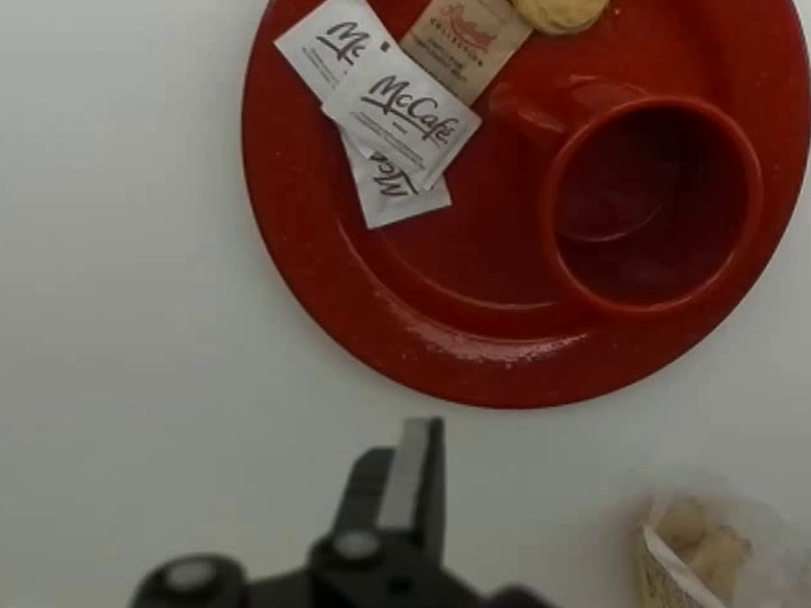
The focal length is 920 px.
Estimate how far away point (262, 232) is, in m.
0.414
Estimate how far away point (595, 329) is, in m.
0.471
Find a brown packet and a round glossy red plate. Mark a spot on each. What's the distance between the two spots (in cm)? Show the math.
Brown packet: at (463, 32), depth ≈ 40.6 cm
Round glossy red plate: at (306, 246), depth ≈ 42.4 cm
Gap across the image ≈ 11.8 cm
Depth gap = 42.4 - 40.6 = 1.8 cm
Straight-line distance = √(gap across the image² + depth gap²) = √(11.8² + 1.8²) = 11.9 cm
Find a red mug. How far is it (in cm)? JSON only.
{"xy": [649, 209], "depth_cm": 45.2}
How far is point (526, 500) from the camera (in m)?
0.514
